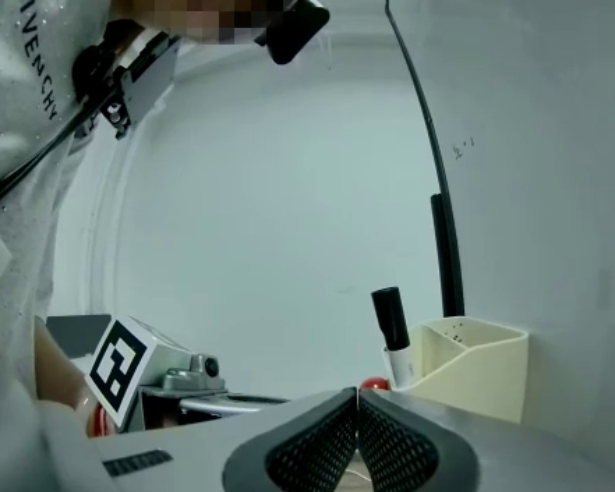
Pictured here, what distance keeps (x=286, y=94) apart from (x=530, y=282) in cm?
194.9

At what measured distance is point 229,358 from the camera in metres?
1.30

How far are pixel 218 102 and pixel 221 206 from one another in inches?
38.91

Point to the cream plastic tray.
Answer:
[479,372]

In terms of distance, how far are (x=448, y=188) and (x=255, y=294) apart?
1277 millimetres

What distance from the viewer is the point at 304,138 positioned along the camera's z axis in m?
1.47

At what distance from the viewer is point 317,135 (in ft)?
4.81

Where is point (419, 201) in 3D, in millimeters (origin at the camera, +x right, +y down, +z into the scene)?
(733, -323, 1291)

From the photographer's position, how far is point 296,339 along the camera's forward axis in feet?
4.16

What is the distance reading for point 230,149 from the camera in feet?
5.08

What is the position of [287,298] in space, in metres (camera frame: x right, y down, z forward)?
(-0.129, 0.329, 1.312)

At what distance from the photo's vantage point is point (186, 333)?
1347 millimetres

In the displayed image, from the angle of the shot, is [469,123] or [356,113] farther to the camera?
[356,113]

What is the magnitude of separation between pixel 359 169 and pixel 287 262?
0.78 metres

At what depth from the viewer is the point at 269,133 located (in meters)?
1.52

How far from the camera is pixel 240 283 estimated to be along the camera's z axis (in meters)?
1.36

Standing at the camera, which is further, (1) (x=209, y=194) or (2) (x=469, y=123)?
(1) (x=209, y=194)
